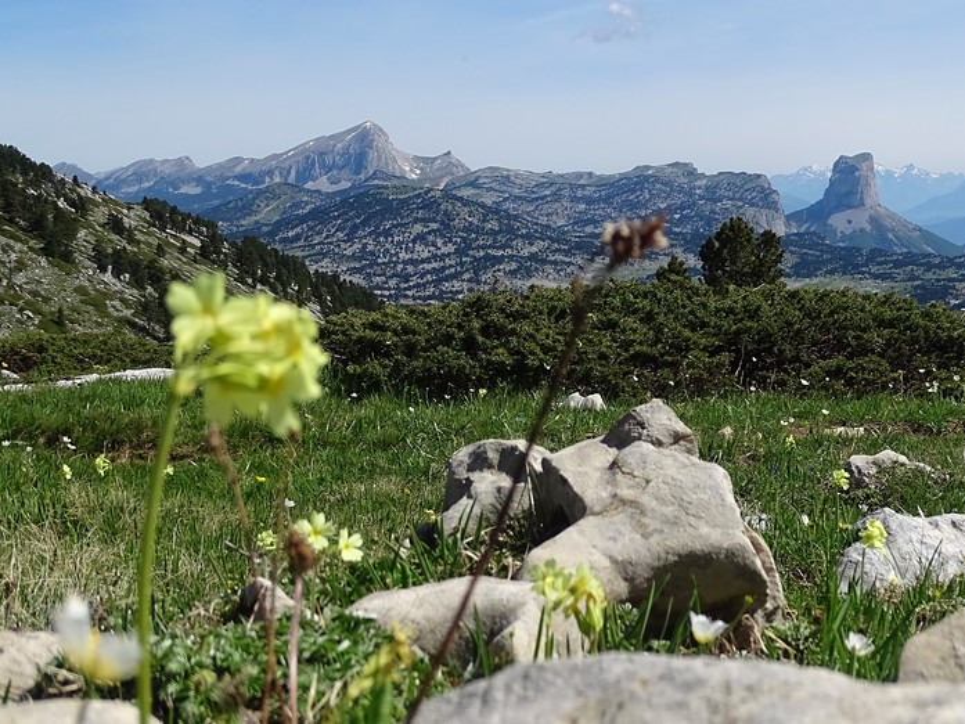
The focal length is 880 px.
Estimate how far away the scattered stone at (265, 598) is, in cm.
315.1
